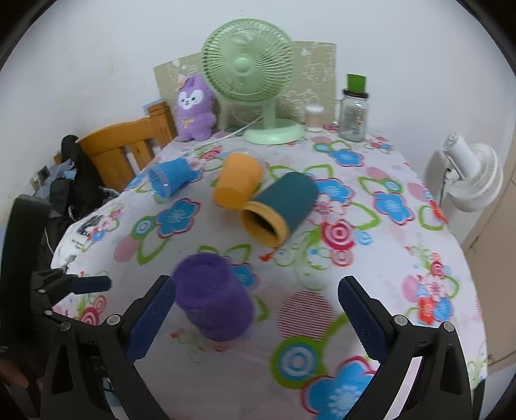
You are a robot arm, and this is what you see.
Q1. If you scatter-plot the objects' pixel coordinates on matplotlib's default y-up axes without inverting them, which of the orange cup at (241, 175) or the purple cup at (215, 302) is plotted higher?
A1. The purple cup

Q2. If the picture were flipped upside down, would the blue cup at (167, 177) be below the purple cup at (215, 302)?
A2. Yes

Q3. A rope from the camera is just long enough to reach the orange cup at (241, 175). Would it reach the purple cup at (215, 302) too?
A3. Yes

